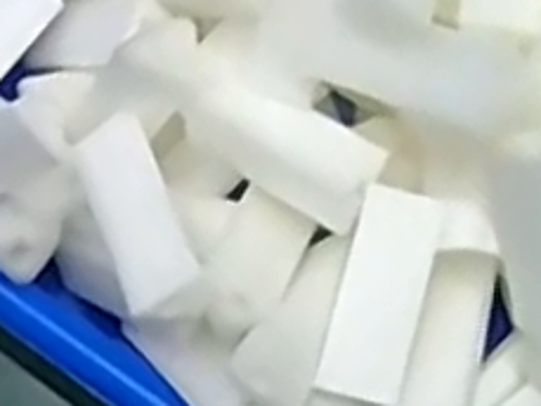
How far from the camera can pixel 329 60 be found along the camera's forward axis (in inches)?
11.21

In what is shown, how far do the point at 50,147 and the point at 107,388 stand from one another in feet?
0.182

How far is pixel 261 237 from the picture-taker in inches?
11.81

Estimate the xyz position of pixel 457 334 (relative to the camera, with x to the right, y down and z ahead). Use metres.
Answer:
(0.040, 0.028, 0.293)

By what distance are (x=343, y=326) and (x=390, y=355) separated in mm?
12

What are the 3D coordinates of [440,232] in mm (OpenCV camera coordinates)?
(36, 6, 290)

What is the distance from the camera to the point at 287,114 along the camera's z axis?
0.299 metres

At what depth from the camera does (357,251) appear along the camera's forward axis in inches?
11.39

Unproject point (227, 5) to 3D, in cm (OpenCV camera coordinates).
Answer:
(-1.0, -4.5, 30.7)

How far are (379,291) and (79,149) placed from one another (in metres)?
0.074

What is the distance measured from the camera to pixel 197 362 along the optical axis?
303mm

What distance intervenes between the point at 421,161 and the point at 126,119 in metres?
0.066

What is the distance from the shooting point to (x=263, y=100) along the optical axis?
0.985ft

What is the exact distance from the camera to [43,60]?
0.335m

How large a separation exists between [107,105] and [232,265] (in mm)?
47

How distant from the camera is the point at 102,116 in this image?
0.988 feet

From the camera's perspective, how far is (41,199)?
309mm
